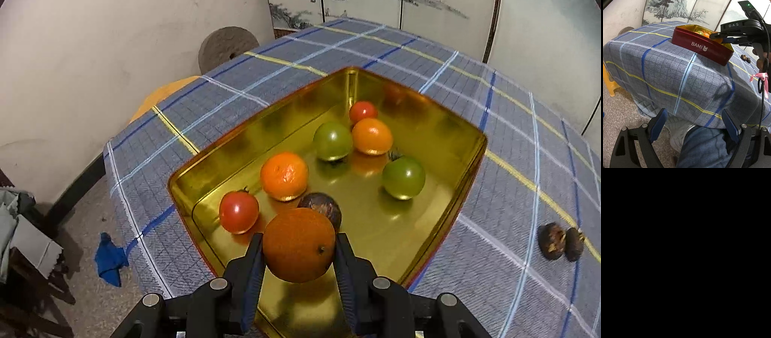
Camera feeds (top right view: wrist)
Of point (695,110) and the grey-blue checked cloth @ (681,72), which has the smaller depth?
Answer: The grey-blue checked cloth @ (681,72)
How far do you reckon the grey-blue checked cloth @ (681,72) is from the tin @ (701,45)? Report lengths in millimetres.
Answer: 96 mm
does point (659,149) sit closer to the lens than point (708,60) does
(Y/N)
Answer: N
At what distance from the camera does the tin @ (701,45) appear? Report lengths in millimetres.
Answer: 185 mm
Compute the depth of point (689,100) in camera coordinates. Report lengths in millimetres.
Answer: 189 mm
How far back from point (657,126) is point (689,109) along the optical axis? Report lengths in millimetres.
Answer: 133 mm
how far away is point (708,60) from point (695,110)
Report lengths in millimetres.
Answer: 137 mm
